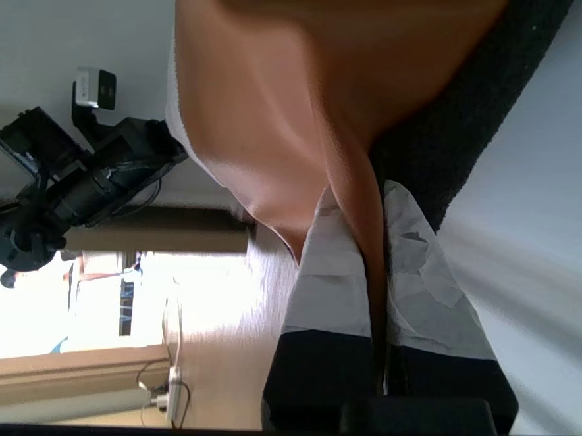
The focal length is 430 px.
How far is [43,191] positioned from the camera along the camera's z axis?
485 mm

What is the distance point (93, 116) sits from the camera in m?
0.52

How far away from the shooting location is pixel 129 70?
0.54 m

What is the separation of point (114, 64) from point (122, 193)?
0.550 feet

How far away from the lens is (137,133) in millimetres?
468

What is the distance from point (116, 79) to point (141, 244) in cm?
28.8

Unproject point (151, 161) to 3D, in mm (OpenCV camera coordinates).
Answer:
(-148, -61, 470)

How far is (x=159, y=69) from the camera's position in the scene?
0.56 metres

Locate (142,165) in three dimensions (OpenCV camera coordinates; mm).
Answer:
(-157, -56, 469)

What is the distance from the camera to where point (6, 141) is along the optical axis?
0.46 meters

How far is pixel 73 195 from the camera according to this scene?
1.591ft

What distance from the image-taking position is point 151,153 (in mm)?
468

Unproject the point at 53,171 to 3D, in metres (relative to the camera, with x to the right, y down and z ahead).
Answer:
(-0.254, -0.050, 0.481)

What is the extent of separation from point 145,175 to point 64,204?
0.09m

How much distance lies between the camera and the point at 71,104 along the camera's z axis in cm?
53.9

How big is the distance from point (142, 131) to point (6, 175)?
22.6cm
